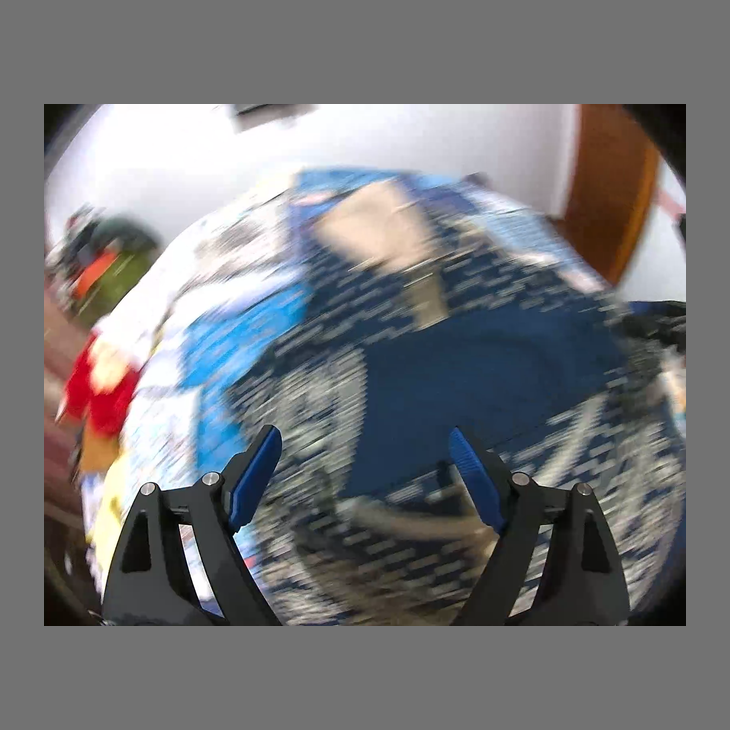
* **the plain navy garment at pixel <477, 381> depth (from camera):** 210 mm
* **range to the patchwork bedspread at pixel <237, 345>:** 306 mm
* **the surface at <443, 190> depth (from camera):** 441 mm
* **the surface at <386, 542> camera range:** 157 mm
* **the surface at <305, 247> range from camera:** 419 mm
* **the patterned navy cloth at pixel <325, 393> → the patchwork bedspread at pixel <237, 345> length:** 158 mm
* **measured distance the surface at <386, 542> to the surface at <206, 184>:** 1592 mm
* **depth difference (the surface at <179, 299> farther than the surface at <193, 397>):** 117 mm
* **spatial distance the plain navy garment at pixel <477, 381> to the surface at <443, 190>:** 477 mm
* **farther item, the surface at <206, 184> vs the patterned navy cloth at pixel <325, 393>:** the surface at <206, 184>
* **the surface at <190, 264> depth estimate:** 438 mm
